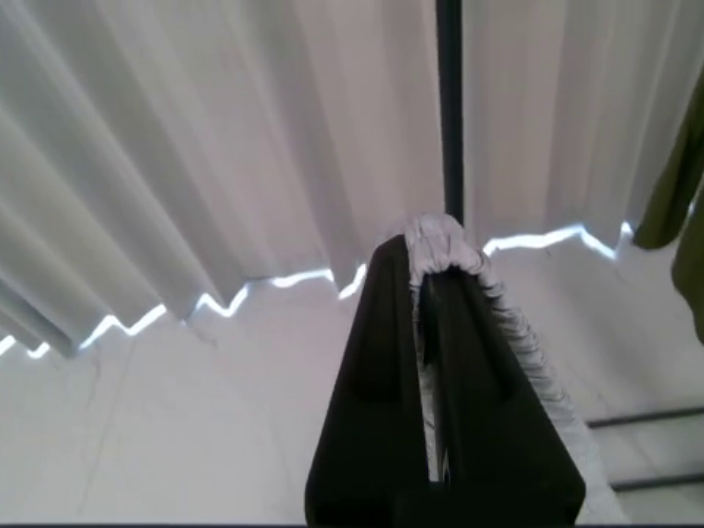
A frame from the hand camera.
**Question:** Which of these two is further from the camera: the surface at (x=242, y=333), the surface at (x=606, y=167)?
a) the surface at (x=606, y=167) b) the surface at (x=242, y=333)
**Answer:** b) the surface at (x=242, y=333)

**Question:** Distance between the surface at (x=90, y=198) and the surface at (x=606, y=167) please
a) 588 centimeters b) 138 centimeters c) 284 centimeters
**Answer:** b) 138 centimeters

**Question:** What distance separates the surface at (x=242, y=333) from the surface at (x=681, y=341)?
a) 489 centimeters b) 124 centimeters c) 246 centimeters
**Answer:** b) 124 centimeters

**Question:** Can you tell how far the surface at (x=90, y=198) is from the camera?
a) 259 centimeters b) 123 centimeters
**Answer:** b) 123 centimeters

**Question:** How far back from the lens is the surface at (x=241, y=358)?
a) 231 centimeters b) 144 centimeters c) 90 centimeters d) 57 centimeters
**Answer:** b) 144 centimeters

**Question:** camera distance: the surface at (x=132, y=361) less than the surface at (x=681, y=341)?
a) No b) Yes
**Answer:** a) No

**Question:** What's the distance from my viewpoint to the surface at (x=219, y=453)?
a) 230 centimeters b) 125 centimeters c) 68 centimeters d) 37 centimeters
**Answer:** b) 125 centimeters

